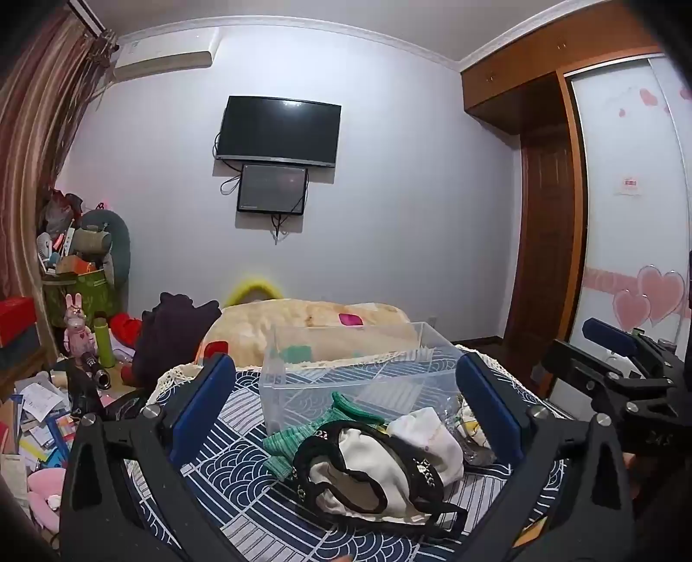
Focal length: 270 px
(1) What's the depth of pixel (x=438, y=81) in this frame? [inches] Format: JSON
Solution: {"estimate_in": 65.6}
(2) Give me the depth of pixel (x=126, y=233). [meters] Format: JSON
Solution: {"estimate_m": 1.213}
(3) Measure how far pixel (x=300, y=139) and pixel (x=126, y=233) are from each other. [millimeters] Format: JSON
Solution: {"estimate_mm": 1242}
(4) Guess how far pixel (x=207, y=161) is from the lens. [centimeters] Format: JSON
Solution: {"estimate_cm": 136.1}
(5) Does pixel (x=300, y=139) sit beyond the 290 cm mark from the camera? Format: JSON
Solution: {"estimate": false}
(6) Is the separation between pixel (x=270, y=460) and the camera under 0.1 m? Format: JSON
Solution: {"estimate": false}
